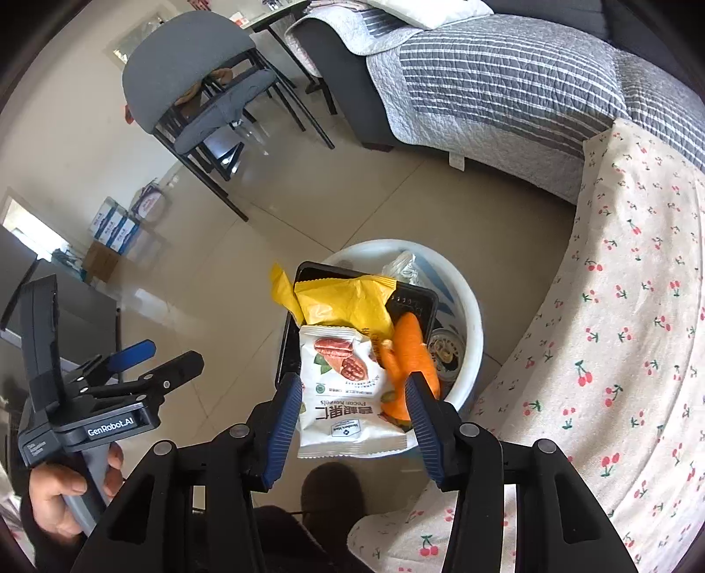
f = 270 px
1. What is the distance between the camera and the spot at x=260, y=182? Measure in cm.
around 106.2 centimeters
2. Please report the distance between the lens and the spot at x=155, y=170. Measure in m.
around 2.190 meters
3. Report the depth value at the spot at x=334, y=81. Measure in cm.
around 57.2 centimeters
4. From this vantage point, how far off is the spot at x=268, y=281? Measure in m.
around 0.754 meters
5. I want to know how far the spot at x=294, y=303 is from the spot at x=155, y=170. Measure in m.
around 3.404 meters
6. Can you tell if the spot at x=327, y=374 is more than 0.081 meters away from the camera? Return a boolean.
true
